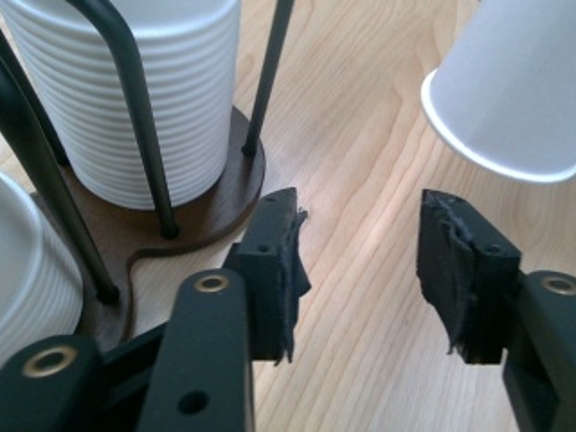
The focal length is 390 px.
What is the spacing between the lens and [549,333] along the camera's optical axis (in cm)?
5.8

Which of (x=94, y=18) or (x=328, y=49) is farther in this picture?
(x=328, y=49)

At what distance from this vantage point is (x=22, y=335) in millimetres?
129

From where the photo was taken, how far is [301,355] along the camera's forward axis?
183 millimetres

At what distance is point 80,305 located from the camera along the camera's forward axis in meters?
0.163

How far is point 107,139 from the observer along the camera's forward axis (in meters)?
0.152

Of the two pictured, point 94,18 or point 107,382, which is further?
point 94,18

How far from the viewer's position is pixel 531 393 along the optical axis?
0.214 ft

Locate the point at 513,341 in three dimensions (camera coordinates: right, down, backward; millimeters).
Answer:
(45, 25, -73)

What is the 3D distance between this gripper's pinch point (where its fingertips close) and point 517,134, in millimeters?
69

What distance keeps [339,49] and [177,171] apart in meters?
0.192

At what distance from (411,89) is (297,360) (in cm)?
22.2

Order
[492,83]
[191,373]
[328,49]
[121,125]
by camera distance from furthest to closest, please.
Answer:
1. [328,49]
2. [121,125]
3. [492,83]
4. [191,373]

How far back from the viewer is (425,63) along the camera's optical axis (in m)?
0.317

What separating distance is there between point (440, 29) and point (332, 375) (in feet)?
1.053

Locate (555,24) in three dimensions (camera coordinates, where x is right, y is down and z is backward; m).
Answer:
(0.076, -0.054, -0.104)

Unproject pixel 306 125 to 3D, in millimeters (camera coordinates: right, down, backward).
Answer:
(13, -60, -257)

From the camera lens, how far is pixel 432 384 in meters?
0.187

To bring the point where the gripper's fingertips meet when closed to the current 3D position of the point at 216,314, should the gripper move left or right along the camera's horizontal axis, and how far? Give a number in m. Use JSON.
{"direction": "left", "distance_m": 0.031}

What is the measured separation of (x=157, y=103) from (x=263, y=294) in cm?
9.1

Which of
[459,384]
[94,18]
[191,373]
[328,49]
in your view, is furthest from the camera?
[328,49]

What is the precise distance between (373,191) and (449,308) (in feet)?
0.517

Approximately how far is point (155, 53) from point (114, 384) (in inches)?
3.73

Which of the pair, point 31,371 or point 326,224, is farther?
point 326,224

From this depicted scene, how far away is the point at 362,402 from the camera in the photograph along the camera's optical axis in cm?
17.7

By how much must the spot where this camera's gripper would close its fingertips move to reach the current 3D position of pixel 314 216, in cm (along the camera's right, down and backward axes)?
(-0.4, -0.7, -11.0)

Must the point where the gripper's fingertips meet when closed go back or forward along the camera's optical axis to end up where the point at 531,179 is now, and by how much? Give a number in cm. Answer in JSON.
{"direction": "forward", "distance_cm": 2.0}
